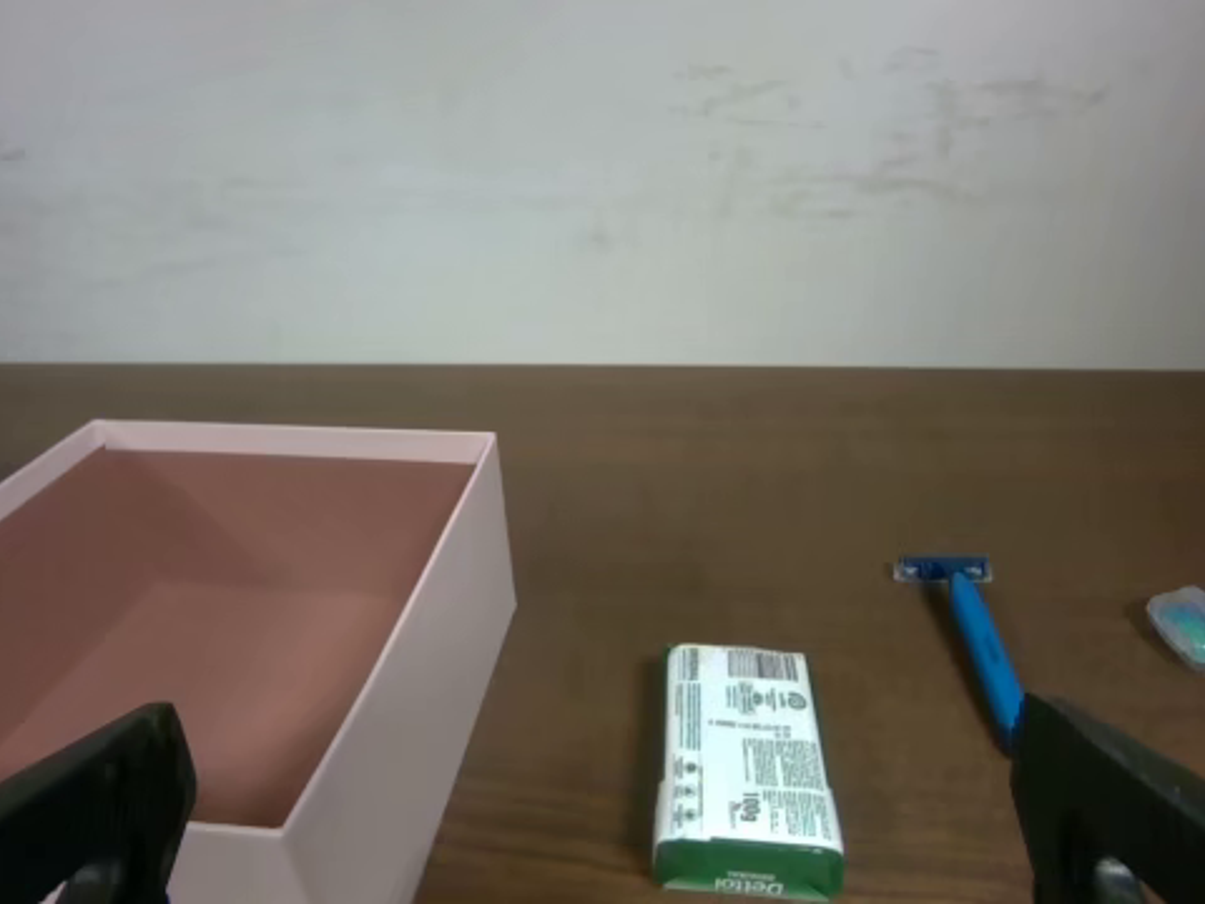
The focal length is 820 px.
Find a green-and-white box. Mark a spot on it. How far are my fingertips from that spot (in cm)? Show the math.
Where the fingertips would meet: at (578, 748), depth ≈ 9.5 cm
Green-and-white box: at (746, 814), depth ≈ 24.8 cm
Ahead = object depth − fingertip depth = 24.8 − 9.5 = 15.3 cm
Right of the fingertips ≈ 5.1 cm
Down from the fingertips ≈ 7.7 cm
Total distance = √(ahead² + right² + down²) = √(15.3² + 5.1² + 7.7²) = 17.9 cm
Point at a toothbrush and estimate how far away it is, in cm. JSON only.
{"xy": [1203, 631], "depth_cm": 32.9}
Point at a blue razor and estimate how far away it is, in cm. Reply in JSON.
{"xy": [920, 568], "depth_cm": 38.5}
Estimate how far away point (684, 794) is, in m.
0.256
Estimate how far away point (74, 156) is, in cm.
60.9
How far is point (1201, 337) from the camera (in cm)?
56.8
